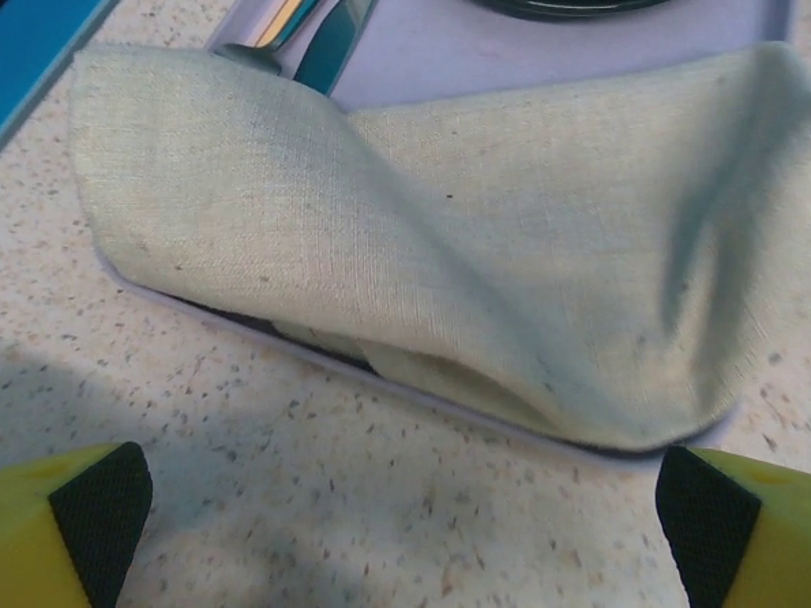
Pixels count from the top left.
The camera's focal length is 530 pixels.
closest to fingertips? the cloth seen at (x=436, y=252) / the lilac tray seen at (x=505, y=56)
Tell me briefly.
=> The cloth is closer.
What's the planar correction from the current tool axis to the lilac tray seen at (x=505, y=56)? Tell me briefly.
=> Move 1.6 inches right and 2.2 inches up.
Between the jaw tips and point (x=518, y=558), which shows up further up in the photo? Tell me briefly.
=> In the photo, the jaw tips appear further up.
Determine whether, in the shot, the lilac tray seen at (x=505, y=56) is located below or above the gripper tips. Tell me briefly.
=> In the shot, the lilac tray seen at (x=505, y=56) is above the gripper tips.
